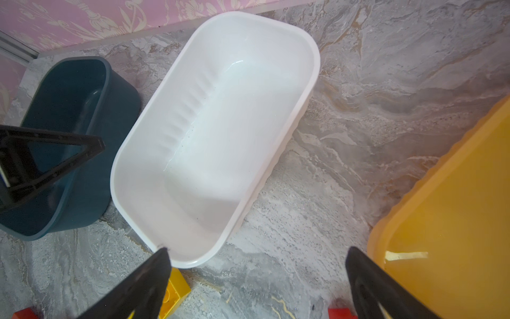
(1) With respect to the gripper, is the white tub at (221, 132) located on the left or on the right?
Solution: I'd say left.
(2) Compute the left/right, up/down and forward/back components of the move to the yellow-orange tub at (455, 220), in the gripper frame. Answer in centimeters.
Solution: Move the gripper 17.5cm to the right, 3.1cm down and 5.2cm forward.
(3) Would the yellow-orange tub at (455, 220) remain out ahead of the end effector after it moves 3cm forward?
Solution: yes
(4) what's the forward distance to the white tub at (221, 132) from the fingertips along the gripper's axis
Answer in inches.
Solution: 6.8in ahead.
